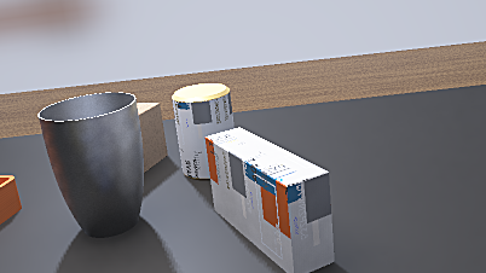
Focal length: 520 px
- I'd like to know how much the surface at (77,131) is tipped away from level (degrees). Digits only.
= 90
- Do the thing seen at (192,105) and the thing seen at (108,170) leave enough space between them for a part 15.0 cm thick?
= no
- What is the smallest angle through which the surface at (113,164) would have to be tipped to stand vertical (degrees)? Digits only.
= 4
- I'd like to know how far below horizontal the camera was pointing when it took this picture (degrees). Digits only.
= 20
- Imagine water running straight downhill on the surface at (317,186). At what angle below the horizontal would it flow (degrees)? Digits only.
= 90
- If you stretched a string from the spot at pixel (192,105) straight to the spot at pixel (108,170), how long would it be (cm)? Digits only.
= 14.9
